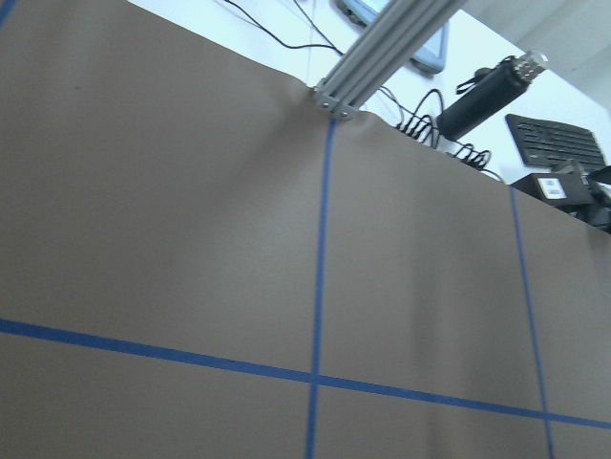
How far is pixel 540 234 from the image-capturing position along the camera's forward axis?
876 millimetres

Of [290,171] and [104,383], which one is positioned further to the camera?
[290,171]

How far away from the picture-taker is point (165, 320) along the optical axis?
0.422 meters

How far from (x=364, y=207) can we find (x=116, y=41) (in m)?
0.374

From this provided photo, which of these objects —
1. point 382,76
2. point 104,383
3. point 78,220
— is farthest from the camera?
point 382,76

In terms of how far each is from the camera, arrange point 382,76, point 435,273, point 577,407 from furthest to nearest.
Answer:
point 577,407
point 435,273
point 382,76

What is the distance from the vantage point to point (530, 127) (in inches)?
46.71

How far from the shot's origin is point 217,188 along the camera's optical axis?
51.0 cm

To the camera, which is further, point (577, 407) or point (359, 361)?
point (577, 407)

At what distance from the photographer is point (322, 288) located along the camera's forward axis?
53.7 centimetres

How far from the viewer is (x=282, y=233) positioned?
21.07 inches

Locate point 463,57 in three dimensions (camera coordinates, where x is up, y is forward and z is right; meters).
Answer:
(0.470, 1.200, 0.428)

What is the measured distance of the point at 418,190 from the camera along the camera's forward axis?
0.716 metres

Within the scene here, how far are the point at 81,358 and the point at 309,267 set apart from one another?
0.263 m

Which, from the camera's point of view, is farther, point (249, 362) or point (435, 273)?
point (435, 273)

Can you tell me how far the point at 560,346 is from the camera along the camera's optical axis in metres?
0.768

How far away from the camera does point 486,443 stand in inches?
23.03

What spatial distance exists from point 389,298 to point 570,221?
612mm

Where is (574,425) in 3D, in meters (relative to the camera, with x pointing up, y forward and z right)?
(-0.310, 0.704, 0.430)

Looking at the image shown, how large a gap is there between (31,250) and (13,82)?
0.175 m

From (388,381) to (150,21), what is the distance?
1.742ft

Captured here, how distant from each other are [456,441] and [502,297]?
0.266 metres

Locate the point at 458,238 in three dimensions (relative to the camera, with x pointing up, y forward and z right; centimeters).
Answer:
(-1.2, 72.6, 25.1)
